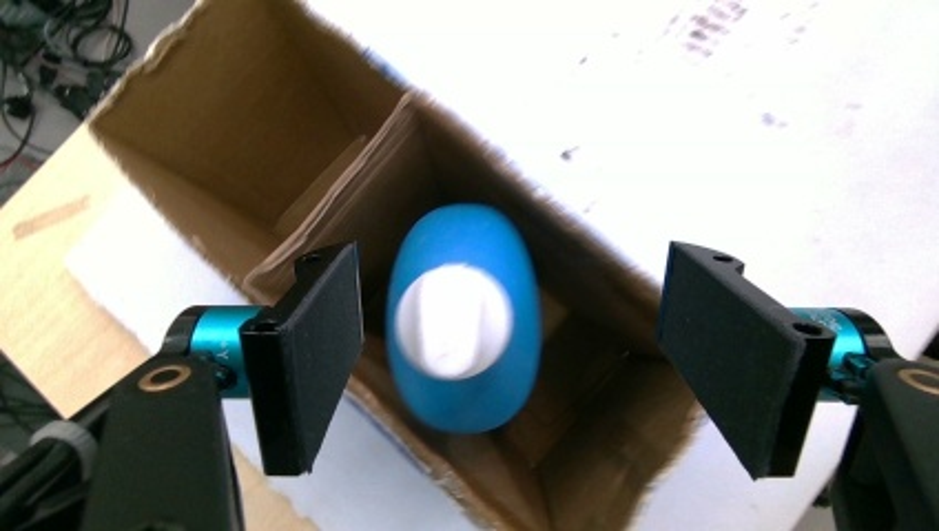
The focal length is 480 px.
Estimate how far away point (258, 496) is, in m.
0.312
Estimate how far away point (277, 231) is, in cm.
33.7
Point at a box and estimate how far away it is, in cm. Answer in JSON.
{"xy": [289, 155], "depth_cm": 30.7}
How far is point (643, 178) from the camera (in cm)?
34.0
